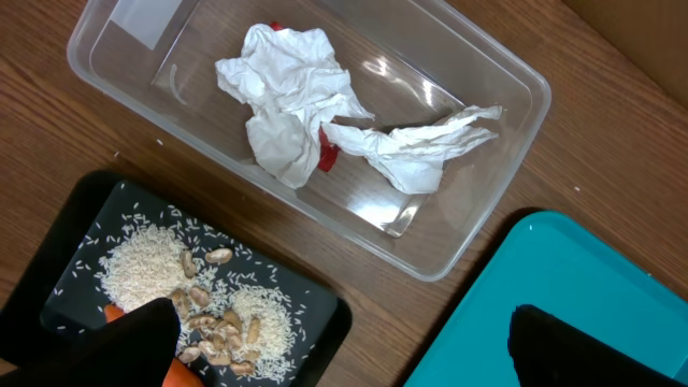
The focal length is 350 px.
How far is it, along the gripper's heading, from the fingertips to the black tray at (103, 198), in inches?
8.7 in
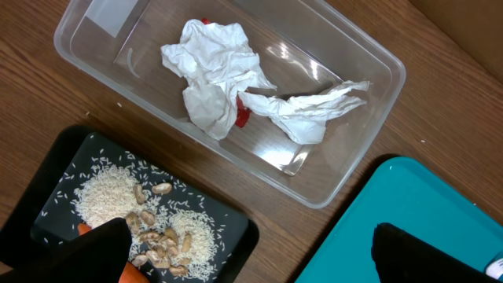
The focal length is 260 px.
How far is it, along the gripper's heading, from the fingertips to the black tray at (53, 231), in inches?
6.9 in
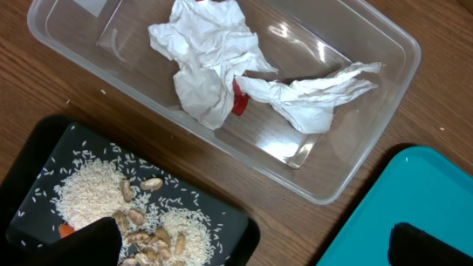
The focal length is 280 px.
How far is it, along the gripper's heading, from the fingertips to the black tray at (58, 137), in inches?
8.6 in
